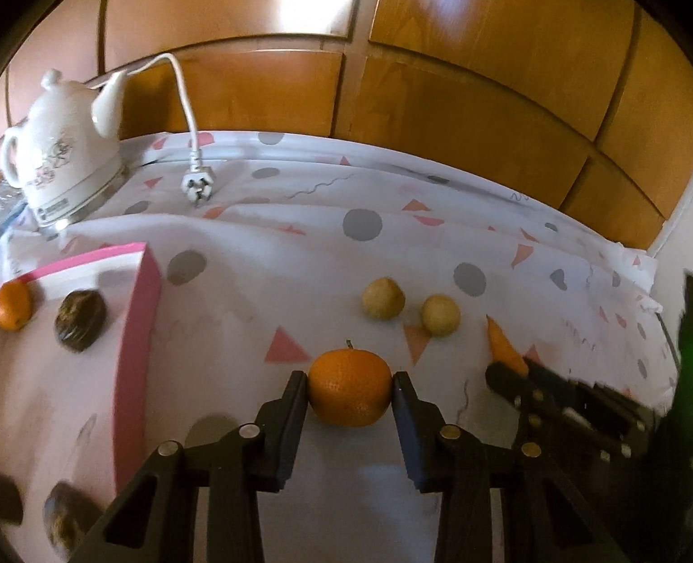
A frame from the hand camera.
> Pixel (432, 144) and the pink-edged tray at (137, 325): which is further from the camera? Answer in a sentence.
Pixel (432, 144) is further away.
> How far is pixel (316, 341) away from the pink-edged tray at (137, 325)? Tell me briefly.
Around 10.1 centimetres.
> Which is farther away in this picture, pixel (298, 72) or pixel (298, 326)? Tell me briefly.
Pixel (298, 72), I'd say.
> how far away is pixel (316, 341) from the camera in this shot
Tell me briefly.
About 15.1 centimetres.
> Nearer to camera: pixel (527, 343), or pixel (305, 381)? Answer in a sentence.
It's pixel (305, 381).
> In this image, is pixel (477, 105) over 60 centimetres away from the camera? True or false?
False.
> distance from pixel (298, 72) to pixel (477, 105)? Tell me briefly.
Just about 22.3 centimetres.
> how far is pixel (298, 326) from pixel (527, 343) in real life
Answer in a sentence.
I'd say 17.4 centimetres.
